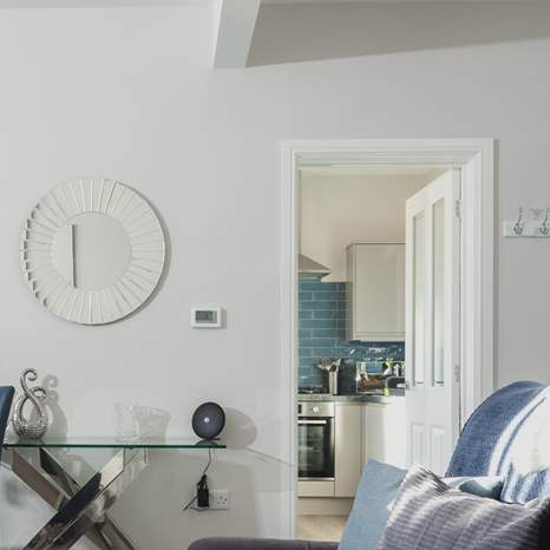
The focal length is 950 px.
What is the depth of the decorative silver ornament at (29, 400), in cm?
416.0
